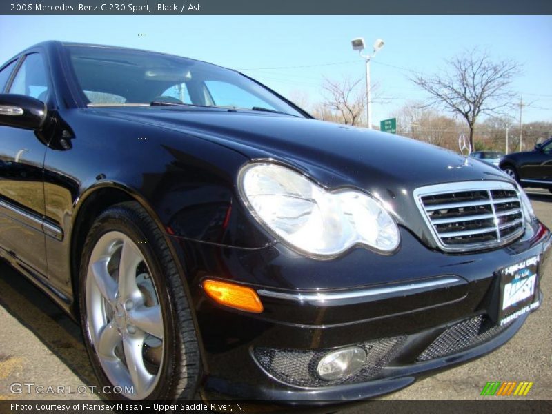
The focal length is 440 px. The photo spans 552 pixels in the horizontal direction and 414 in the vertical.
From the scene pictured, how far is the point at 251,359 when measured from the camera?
125 centimetres

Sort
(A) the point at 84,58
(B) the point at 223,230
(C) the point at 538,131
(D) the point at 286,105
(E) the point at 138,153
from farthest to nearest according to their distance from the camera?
(C) the point at 538,131, (D) the point at 286,105, (A) the point at 84,58, (E) the point at 138,153, (B) the point at 223,230

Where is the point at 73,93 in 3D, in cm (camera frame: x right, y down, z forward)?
(-98, -55, 212)

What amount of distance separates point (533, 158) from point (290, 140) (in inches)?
400

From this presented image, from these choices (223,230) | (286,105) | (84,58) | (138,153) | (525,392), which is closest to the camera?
(223,230)

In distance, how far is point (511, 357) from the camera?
7.09 feet

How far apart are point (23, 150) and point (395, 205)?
182 cm

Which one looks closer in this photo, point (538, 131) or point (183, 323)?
point (183, 323)

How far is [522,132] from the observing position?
55812 millimetres

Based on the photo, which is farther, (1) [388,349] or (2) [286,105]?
(2) [286,105]

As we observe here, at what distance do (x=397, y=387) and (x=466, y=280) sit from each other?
1.32 feet

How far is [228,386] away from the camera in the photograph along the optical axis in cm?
128

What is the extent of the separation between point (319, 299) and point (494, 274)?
688mm

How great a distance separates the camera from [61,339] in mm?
2354

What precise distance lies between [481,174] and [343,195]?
30.3 inches

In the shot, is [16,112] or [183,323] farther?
[16,112]

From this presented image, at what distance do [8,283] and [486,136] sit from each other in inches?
2440

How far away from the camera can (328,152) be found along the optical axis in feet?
5.32

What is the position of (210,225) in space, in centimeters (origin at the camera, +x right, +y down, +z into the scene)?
(-19, 5, 129)

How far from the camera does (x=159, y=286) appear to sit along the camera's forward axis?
4.54 ft

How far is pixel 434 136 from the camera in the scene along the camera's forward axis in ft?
143

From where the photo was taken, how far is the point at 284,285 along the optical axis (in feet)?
3.94

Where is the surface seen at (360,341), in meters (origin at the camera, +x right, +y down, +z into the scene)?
(0.25, 0.39, 1.27)
